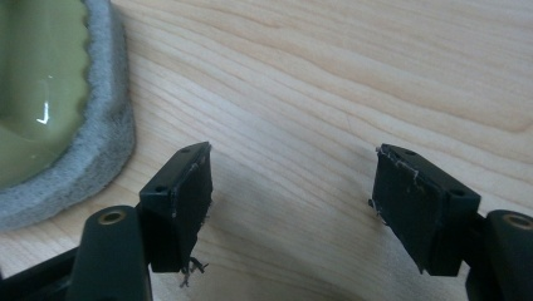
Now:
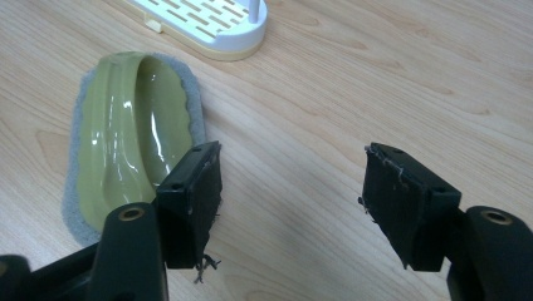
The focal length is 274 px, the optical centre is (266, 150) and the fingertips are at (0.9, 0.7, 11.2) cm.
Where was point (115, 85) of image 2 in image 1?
out of view
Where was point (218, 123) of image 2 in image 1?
[147, 53]
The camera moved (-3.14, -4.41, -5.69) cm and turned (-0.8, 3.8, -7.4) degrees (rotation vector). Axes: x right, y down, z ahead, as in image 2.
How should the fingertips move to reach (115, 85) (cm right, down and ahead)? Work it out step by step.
Same point in image 1: out of view, so can't triangulate
Depth ~ 13.7 cm
Right of the camera = (x - centre x) * depth / focal length = (115 - 266) * 13.7 / 274 = -7.5 cm
Down from the camera = (y - centre y) * depth / focal length = (85 - 150) * 13.7 / 274 = -3.2 cm
Offset = (right, down, depth) - fingertips = (-7.5, -3.2, 13.7) - (0.9, 0.7, 11.2) = (-8.4, -3.9, 2.5) cm
Between the fingers? no
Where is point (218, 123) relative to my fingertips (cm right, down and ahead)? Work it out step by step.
Same point in image 1: (147, 53)
Lens distortion: small
Corrected for the turn = (147, 53) rotated by (0.8, -3.8, 7.4) degrees = (138, 29)
Shift in y = 29 - 123 = -94 px
Pixels from centre = 29 - 150 = -121 px
Depth = (focal length * move down - pixels from centre * move ahead) / shift = (274 * (-4.41) - (-121) * (-5.69)) / (-94) = (-1208.34 - 688.49) / (-94) = -1896.83 / (-94) = 20.2 cm
Right of the camera = (x - centre x) * depth / focal length = (218 - 266) * 20.2 / 274 = -3.5 cm
Down from the camera = (y - centre y) * depth / focal length = (123 - 150) * 20.2 / 274 = -2.0 cm
Offset = (right, down, depth) - fingertips = (-3.5, -2.0, 20.2) - (0.9, 0.7, 11.2) = (-4.4, -2.7, 9.0) cm
Between the fingers? no
